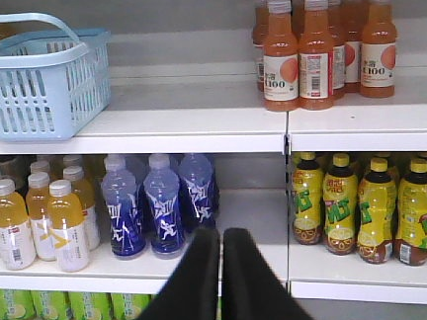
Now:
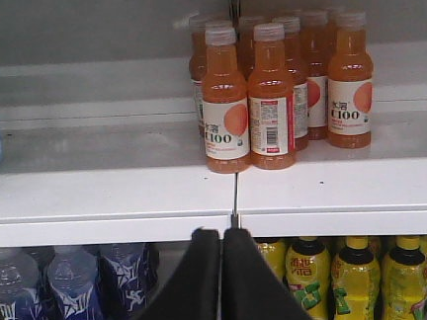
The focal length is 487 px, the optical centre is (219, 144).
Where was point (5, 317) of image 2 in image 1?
[112, 216]
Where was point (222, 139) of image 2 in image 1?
[278, 85]
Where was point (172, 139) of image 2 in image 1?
[237, 92]
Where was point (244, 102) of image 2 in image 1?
[295, 57]
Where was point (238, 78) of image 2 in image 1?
[292, 39]
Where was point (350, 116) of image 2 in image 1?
[378, 71]
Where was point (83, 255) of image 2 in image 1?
[170, 172]
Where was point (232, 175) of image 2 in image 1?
[284, 113]
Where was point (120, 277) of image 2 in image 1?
[194, 195]
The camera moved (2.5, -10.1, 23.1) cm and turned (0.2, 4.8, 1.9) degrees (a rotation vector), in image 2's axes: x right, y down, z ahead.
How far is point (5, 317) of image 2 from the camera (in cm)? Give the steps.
Match in image 1: (112, 216)
Lens distortion: small
Without the rotation = (112, 216) rotated by (-0.2, -4.8, -1.9) degrees = (71, 224)
Disparity in y = 224 - 317 = -93 px
Pixels from centre = 224 - 144 = 80 px
Depth = (focal length * move down - pixels from centre * move ahead) / disparity = (487 * (-10.1) - 80 * 23.1) / (-93) = (-4918.7 - 1848) / (-93) = -6766.7 / (-93) = 72.8 cm
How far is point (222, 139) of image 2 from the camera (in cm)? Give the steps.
Match in image 1: (278, 85)
Lens distortion: small
Without the rotation = (278, 85) rotated by (-0.2, -4.8, -1.9) degrees = (235, 86)
Disparity in y = 86 - 139 = -53 px
Pixels from centre = 86 - 144 = -58 px
Depth = (focal length * move down - pixels from centre * move ahead) / disparity = (487 * (-10.1) - (-58) * 23.1) / (-53) = (-4918.7 - (-1339.8)) / (-53) = -3578.9 / (-53) = 67.5 cm
